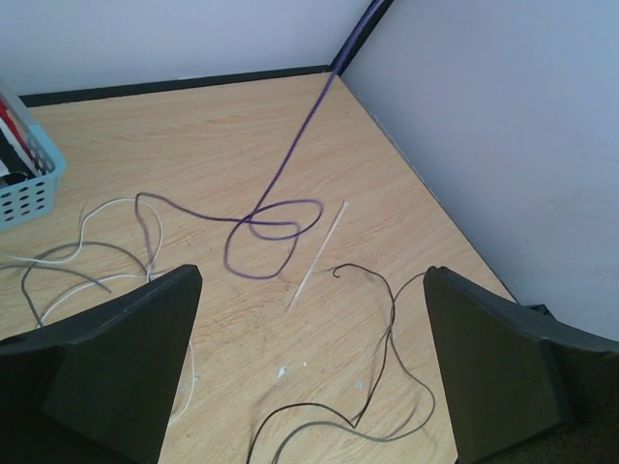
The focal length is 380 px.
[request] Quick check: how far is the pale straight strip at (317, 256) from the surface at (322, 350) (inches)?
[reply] Estimated: 5.7 inches.
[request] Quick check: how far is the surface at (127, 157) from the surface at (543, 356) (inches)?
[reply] Estimated: 21.5 inches.
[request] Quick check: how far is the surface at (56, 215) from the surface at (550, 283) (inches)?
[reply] Estimated: 35.0 inches.
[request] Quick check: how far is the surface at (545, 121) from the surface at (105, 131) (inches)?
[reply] Estimated: 29.2 inches.
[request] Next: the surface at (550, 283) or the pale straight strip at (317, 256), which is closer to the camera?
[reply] It's the pale straight strip at (317, 256).
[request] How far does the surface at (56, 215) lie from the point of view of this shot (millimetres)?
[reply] 430 millimetres.
